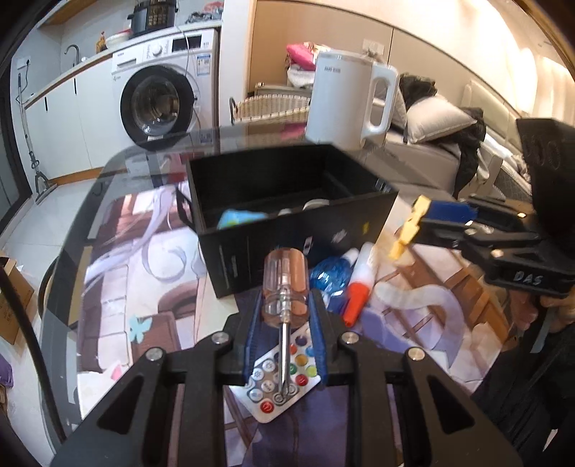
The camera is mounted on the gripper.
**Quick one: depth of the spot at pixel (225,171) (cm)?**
The spot at pixel (225,171) sits about 22 centimeters away.

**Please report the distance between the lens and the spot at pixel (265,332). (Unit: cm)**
Maybe 16 centimeters.

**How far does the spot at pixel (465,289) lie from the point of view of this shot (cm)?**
I'd say 20 centimeters.

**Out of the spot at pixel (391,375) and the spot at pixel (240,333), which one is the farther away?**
That would be the spot at pixel (240,333).

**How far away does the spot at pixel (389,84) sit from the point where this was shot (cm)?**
Roughly 34 centimeters from the viewpoint.

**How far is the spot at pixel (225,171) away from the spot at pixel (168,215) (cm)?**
9 centimeters or so.

